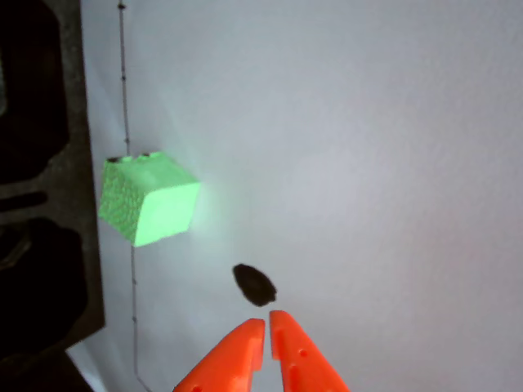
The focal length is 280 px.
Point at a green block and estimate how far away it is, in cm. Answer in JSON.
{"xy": [149, 195], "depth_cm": 11.4}
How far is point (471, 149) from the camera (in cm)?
7.2
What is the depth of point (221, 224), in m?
0.129
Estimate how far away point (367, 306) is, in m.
0.098
